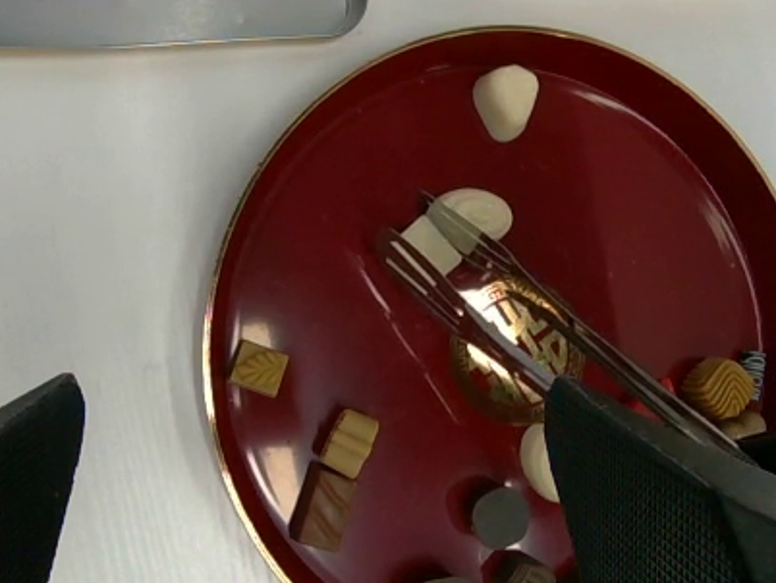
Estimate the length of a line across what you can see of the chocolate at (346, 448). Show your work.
Actual size ~ 2.5 cm
Endpoints: (336, 469), (363, 416)
Size in the image = sqrt((363 - 336)**2 + (469 - 416)**2) = 59 px
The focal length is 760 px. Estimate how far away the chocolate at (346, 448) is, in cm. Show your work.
Distance = focal length * actual size / size in the image = 760 * 2.5 / 59 = 32.2 cm
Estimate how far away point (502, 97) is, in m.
0.352
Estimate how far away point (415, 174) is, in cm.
35.7
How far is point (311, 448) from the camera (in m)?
0.339
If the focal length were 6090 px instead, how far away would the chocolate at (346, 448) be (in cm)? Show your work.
Distance = focal length * actual size / size in the image = 6090 * 2.5 / 59 = 258.1 cm
